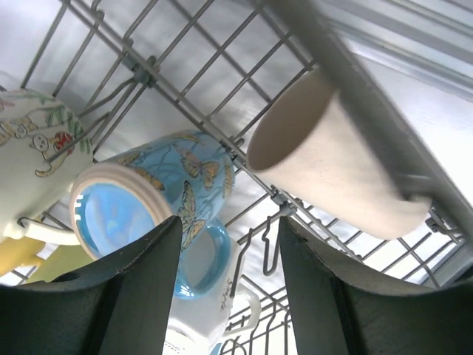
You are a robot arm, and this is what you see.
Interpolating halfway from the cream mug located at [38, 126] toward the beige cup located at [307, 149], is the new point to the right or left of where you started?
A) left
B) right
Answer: B)
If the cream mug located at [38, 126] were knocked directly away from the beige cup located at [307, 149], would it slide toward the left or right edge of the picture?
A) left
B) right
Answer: A)
